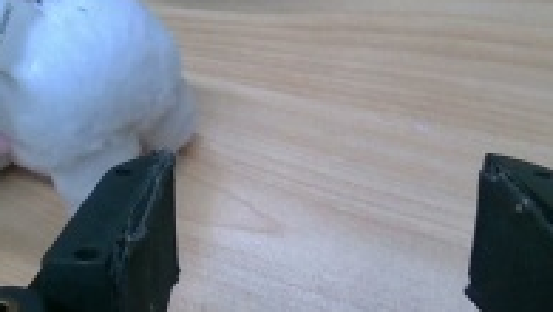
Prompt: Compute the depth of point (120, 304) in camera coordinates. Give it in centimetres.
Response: 7.0

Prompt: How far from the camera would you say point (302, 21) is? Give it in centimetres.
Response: 22.0

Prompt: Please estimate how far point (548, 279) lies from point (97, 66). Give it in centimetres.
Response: 11.1

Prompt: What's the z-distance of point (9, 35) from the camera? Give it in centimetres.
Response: 14.4

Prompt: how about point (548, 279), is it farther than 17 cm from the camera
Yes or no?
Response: no

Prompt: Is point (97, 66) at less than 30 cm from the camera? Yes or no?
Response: yes

